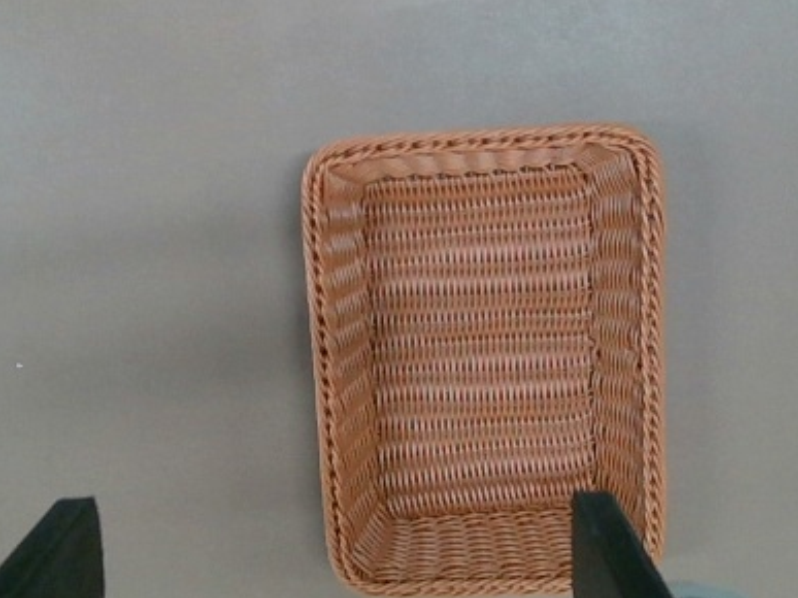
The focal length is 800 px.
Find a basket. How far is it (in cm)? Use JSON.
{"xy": [483, 264], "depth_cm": 60.8}
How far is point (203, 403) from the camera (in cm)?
64.2
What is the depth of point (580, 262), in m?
0.603
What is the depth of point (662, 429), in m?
0.565
